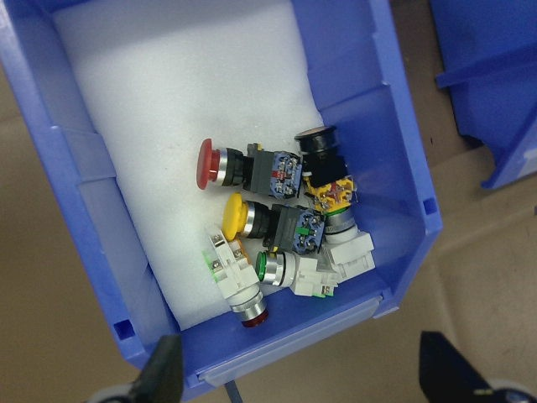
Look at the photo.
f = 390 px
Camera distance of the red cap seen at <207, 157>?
28.1 centimetres.
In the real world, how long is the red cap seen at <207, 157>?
3.5 centimetres.
